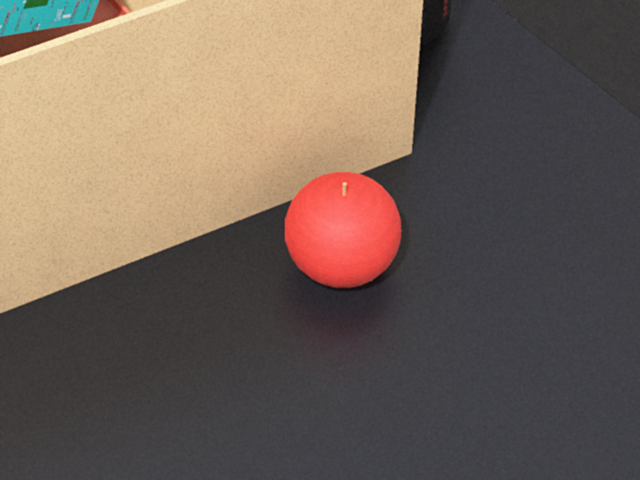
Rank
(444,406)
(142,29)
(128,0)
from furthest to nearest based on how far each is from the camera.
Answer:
(128,0)
(444,406)
(142,29)

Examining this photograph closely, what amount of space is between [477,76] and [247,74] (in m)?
0.255

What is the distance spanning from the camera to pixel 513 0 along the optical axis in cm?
249.1

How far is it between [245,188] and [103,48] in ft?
0.648

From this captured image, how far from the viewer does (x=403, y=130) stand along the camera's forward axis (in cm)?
140.7

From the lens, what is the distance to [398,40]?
1.334m

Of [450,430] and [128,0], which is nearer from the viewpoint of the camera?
[450,430]

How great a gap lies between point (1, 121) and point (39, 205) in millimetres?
87

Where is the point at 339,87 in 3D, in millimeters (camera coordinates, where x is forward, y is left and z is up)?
(1339, -13, 101)

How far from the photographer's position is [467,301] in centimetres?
134.5

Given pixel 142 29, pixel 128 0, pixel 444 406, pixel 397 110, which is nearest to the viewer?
pixel 142 29

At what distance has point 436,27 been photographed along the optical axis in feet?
4.886

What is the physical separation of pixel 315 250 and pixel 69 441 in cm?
19.9

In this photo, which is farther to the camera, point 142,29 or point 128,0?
point 128,0

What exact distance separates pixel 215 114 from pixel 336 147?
0.118 metres

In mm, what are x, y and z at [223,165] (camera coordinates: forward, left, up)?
(1337, 64, 49)

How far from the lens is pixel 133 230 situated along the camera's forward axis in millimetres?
1340

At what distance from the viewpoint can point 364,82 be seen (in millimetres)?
1348

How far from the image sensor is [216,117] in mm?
1299

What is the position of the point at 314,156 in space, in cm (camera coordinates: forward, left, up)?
(137.9, 0.4, 5.7)

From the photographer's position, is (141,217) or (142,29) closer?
(142,29)

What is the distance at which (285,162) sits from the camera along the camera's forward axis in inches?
53.84

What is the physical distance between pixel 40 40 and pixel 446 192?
0.312 meters
